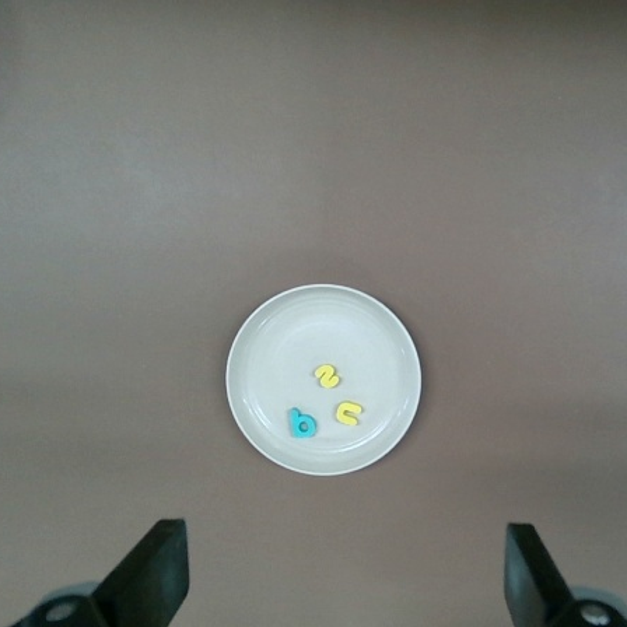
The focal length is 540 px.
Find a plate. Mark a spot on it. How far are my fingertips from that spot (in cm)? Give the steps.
Where the fingertips would meet: at (351, 535), depth: about 16.4 cm
Plate: at (322, 377), depth: about 56.9 cm
Forward = object depth - fingertip depth = 56.9 - 16.4 = 40.5 cm
Right of the fingertips: about -5.7 cm
Down from the fingertips: about -1.9 cm
Distance = sqrt(forward^2 + right^2 + down^2) = sqrt(40.5^2 + (-5.7)^2 + (-1.9)^2) = 40.9 cm
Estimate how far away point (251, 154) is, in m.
0.548
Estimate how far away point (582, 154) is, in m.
0.549
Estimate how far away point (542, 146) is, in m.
0.547
